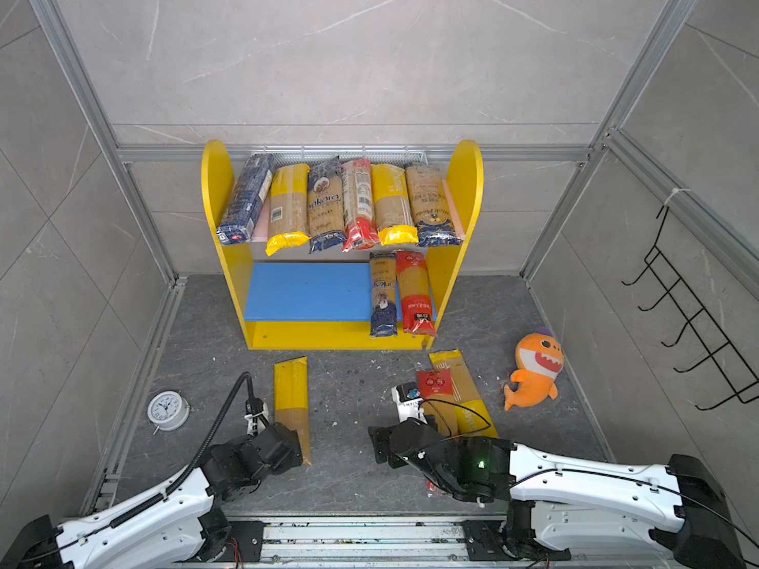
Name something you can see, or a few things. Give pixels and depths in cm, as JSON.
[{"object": "blue bottom spaghetti bag", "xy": [435, 220], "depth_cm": 71.1}, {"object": "blue gold spaghetti bag", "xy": [384, 323], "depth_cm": 88.1}, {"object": "dark blue spaghetti box", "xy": [248, 189], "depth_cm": 75.4}]
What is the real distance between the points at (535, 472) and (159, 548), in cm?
55.9
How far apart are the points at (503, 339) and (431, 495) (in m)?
0.501
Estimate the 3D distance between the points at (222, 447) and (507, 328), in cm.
87.2
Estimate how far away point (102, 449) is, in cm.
92.0
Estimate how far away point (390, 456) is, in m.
0.663
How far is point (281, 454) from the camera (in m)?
0.630
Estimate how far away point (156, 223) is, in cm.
111.9
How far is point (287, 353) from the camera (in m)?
1.037
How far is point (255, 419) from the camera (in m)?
0.725
